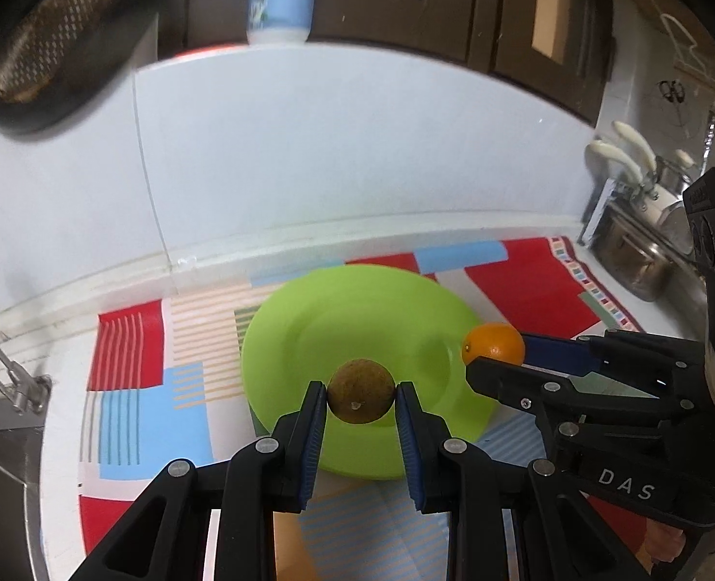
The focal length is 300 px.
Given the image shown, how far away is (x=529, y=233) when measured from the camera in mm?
425

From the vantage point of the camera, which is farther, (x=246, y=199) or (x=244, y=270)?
(x=244, y=270)

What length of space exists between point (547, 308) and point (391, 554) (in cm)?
33.0

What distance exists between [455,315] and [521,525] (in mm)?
241

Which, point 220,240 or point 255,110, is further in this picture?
point 220,240

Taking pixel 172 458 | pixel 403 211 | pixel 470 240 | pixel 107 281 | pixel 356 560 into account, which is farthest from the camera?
pixel 470 240

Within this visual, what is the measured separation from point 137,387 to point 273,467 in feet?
0.728

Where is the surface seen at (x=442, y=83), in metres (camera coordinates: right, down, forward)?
(0.086, -0.216, 0.246)

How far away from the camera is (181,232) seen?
25.4 cm

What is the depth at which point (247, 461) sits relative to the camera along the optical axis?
0.208ft

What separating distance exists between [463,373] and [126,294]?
1.122 ft

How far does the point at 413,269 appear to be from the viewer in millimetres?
343

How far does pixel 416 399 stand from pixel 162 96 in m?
0.279

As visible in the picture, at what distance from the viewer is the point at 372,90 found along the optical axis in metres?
0.234

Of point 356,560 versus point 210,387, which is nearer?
point 356,560

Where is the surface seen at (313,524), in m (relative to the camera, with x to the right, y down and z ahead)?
(-0.029, 0.147, 0.145)

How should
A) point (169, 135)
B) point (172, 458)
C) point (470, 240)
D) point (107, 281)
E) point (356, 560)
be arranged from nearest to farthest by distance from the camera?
1. point (356, 560)
2. point (172, 458)
3. point (169, 135)
4. point (107, 281)
5. point (470, 240)

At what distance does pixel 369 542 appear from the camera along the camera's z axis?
137mm

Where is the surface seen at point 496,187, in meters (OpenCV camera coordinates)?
(0.191, -0.146, 0.364)

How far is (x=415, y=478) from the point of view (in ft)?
0.217

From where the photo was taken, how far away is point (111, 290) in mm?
237

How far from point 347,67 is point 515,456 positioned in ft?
1.170

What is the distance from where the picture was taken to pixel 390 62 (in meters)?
0.218
